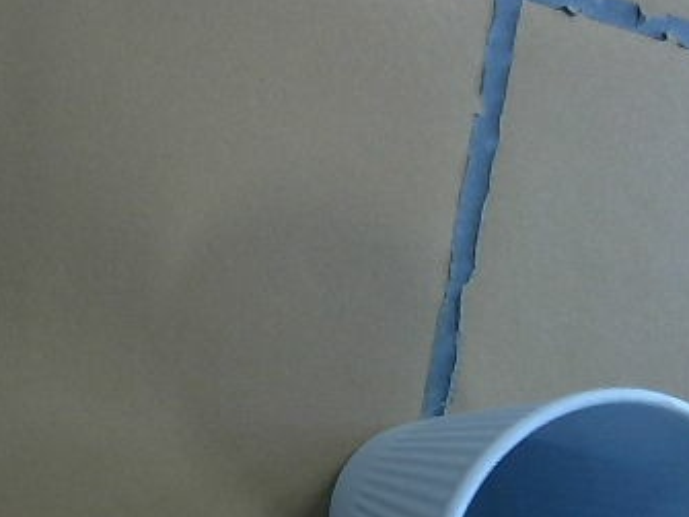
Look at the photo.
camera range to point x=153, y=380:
27.2cm
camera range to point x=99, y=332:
26.8cm
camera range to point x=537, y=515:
27.5cm
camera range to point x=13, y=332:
26.2cm
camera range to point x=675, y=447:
21.4cm
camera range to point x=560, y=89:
31.9cm
